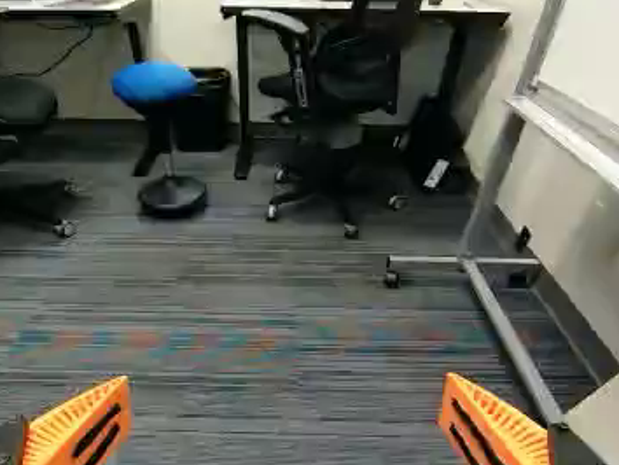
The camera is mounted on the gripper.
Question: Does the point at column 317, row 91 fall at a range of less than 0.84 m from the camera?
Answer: nope

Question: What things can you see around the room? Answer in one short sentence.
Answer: I can see office chairs, a stool, desks, a trash bin and a wheeled whiteboard on a striped carpet.

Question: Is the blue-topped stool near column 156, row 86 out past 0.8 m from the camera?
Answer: yep

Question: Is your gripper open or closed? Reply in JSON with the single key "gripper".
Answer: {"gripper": "open"}

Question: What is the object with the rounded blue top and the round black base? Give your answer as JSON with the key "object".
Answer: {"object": "stool"}

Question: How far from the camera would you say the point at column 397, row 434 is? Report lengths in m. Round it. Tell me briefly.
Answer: The distance from the camera to the point at column 397, row 434 is 1.1 m.

